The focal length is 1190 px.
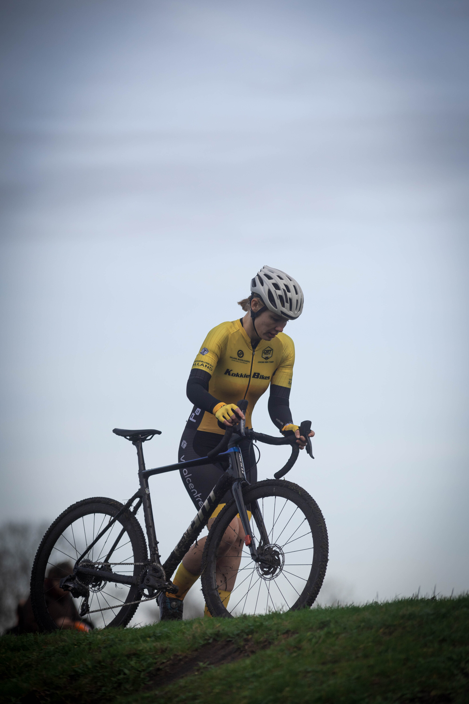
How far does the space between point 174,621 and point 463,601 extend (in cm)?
287

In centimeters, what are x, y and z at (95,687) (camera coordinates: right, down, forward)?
(-93, 224, 794)

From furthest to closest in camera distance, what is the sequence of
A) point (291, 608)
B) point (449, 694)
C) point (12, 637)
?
point (12, 637)
point (291, 608)
point (449, 694)

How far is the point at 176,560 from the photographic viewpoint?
1102 cm

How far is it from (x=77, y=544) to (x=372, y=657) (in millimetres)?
5621

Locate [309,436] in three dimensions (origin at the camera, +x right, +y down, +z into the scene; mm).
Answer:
(649, 737, 10352)

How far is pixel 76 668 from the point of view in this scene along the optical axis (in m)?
8.43

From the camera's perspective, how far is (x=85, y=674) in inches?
327

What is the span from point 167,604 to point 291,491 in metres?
1.94

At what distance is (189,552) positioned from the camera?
11266mm

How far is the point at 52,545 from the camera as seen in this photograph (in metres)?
11.9

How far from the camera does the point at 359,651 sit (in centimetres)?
679

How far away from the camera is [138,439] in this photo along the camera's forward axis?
11789 mm

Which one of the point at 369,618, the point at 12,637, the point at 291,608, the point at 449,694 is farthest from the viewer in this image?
the point at 12,637

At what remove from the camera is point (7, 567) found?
29.9 meters

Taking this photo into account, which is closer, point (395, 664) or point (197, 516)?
point (395, 664)

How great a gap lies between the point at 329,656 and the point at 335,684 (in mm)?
744

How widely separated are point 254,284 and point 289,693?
5937 millimetres

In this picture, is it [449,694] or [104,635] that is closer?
[449,694]

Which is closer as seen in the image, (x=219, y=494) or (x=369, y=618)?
(x=369, y=618)

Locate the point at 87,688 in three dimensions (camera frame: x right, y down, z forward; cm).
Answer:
(-98, 224, 794)

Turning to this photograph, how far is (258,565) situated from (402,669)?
11.2ft

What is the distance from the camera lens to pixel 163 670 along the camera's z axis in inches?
315
